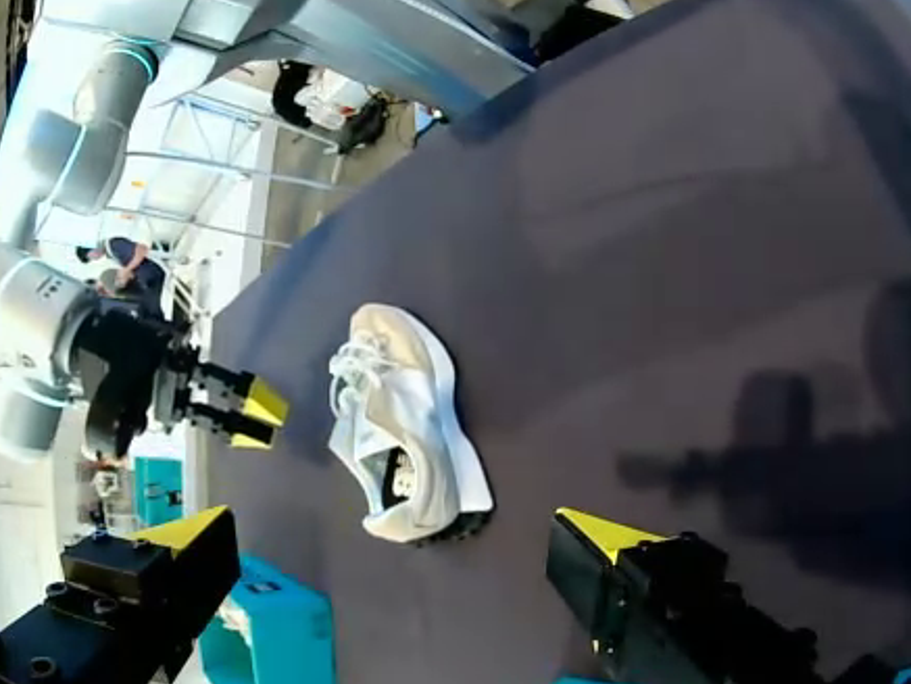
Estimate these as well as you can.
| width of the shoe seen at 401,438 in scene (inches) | 5.2 |
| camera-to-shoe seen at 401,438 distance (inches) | 15.8 |
